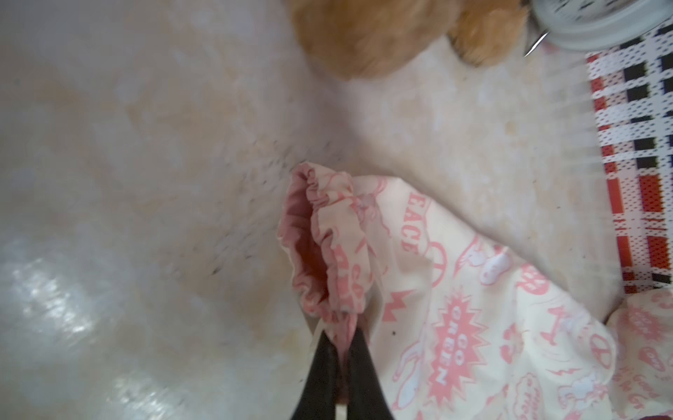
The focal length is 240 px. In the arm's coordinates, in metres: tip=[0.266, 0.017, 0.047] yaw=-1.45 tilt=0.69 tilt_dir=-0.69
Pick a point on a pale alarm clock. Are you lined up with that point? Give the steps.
Pale alarm clock: at (580, 25)
Going straight down, the gripper lands at: (301, 303)
Gap right in the picture ≈ 0.242 m
Gap up in the picture ≈ 0.198 m
Picture right, in the arm's axes = (cos(yaw), sin(yaw)) = (cos(-1.45), sin(-1.45)) = (0.121, -0.993)
Picture up, in the arm's axes = (-sin(yaw), cos(yaw)) = (0.993, 0.121)
Move = gap right * picture right + gap up * picture up = 0.242 * (0.121, -0.993) + 0.198 * (0.993, 0.121) = (0.226, -0.216) m
New position = tip + move = (0.266, 0.017) + (0.226, -0.216) = (0.492, -0.199) m
Length of the move = sqrt(0.226^2 + (-0.216)^2) = 0.313 m
Lined up (within 0.02 m)? 0.313 >= 0.02, so no
